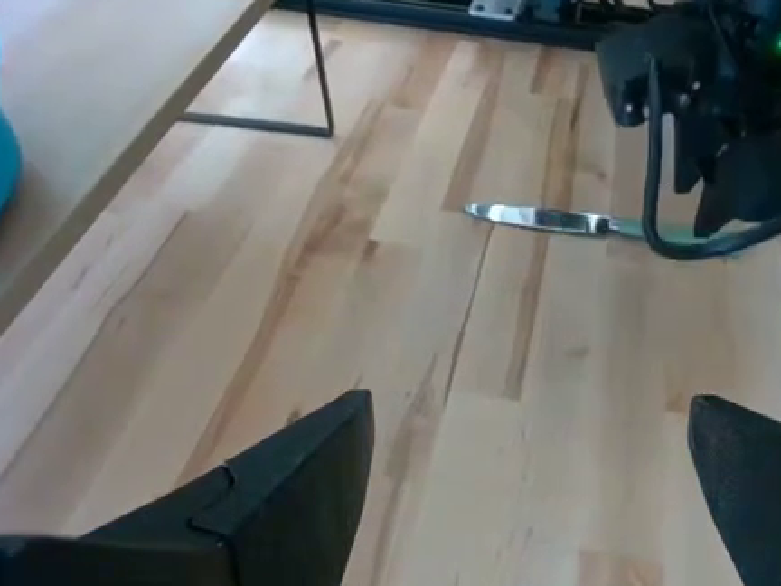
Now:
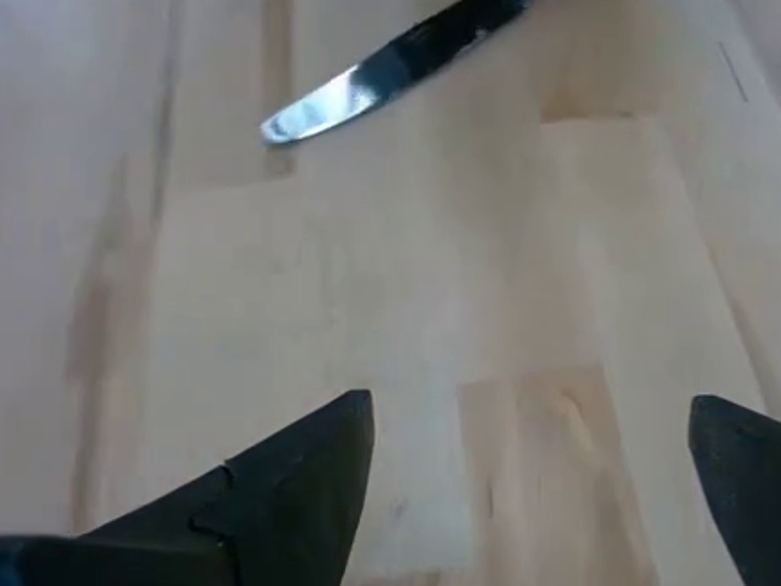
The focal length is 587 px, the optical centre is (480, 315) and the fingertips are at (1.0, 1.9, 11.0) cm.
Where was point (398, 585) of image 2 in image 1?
out of view
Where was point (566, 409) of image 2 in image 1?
out of view
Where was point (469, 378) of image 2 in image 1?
[586, 548]
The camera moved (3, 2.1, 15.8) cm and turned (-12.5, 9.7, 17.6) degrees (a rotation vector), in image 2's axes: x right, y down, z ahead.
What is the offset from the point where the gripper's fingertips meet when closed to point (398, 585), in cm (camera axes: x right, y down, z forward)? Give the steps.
Match in image 1: out of view, so can't triangulate
Depth by eye ≈ 14.4 cm
Right of the camera = (x - centre x) × depth / focal length = (398 - 480) × 14.4 / 587 = -2.0 cm
Down from the camera = (y - centre y) × depth / focal length = (585 - 315) × 14.4 / 587 = 6.6 cm
Offset = (right, down, depth) - fingertips = (-2.0, 6.6, 14.4) - (1.0, 1.9, 11.0) = (-3.0, 4.7, 3.4) cm
Would the fingertips close on that exact spot? no
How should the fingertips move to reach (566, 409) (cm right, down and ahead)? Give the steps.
Match in image 1: out of view, so can't triangulate
Depth by eye ≈ 16.5 cm
Right of the camera = (x - centre x) × depth / focal length = (566 - 480) × 16.5 / 587 = 2.4 cm
Down from the camera = (y - centre y) × depth / focal length = (409 - 315) × 16.5 / 587 = 2.6 cm
Offset = (right, down, depth) - fingertips = (2.4, 2.6, 16.5) - (1.0, 1.9, 11.0) = (1.4, 0.7, 5.5) cm
Would the fingertips close on that exact spot? no
